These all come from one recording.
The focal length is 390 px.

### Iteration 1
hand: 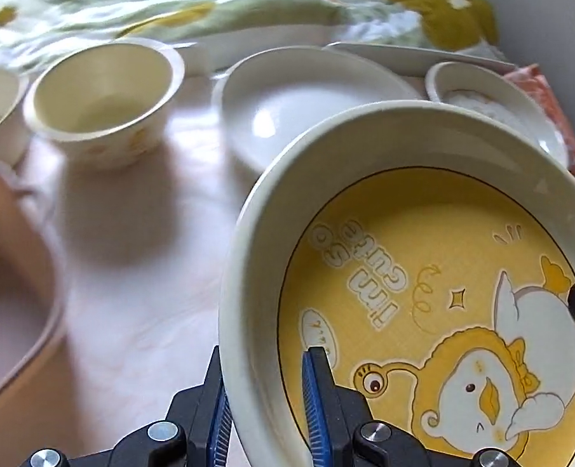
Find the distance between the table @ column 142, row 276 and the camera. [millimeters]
248mm


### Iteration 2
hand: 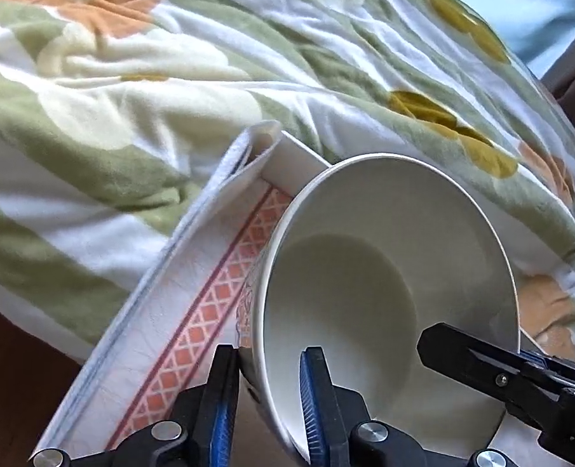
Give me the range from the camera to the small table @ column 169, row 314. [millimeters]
184mm

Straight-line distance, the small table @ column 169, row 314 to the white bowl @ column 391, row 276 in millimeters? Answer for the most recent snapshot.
109mm


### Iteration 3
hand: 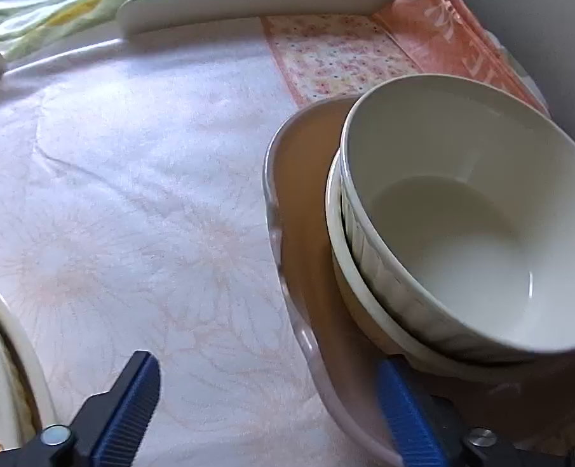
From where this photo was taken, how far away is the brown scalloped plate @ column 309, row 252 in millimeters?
141mm

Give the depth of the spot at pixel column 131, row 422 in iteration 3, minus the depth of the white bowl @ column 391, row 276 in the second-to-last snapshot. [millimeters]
-95mm

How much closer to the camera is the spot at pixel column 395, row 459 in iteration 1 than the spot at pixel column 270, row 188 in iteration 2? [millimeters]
164mm

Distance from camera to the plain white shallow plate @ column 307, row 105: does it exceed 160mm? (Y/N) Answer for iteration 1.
Y

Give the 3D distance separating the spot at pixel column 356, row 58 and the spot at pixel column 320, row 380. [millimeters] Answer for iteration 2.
629mm

